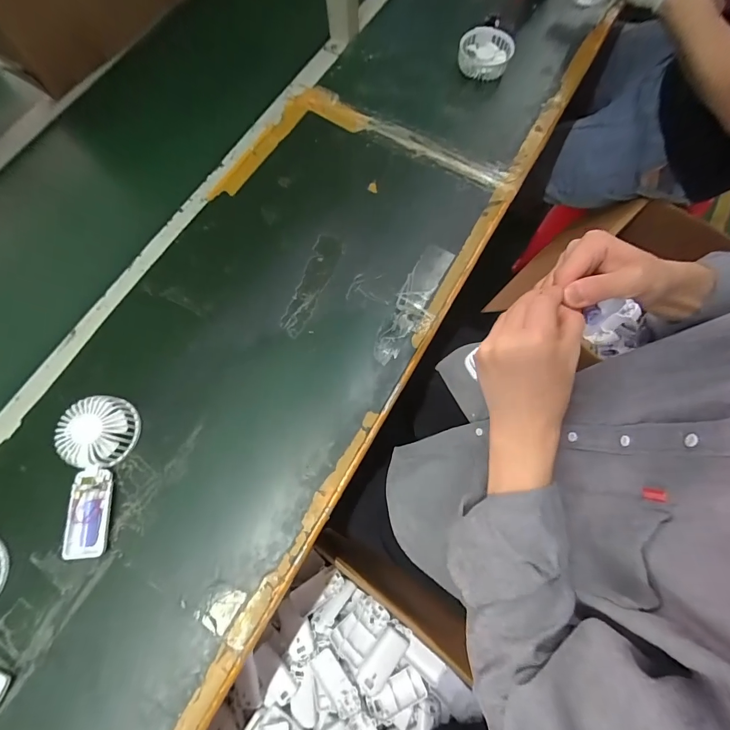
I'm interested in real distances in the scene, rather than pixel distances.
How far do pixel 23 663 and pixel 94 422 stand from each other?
260 millimetres

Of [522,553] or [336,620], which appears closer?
[522,553]

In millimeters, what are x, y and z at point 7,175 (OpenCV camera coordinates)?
(-696, -369, 726)

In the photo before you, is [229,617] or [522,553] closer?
[522,553]

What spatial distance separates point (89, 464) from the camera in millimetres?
441

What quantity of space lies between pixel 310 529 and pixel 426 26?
0.969 metres

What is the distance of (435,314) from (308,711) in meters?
0.664

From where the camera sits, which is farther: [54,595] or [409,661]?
[409,661]

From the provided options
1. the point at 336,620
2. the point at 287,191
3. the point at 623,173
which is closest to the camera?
the point at 287,191

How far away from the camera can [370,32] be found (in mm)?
707

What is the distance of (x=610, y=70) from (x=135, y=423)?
121.1 cm

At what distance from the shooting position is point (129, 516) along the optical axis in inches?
17.58

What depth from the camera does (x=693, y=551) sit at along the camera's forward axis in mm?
249

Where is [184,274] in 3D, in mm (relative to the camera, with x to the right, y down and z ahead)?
(-260, -130, 537)

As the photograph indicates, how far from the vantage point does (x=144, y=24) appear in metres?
1.043

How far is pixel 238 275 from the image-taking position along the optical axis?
54.5cm

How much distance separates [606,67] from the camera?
0.867m

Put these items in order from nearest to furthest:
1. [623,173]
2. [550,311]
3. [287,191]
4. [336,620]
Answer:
[550,311], [287,191], [336,620], [623,173]

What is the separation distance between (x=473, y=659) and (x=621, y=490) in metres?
0.202

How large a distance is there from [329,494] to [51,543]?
32.9 cm

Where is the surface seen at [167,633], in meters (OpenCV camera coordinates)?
(-0.219, 0.298, 0.413)

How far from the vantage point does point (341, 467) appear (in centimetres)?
46.2

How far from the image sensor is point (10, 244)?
755mm
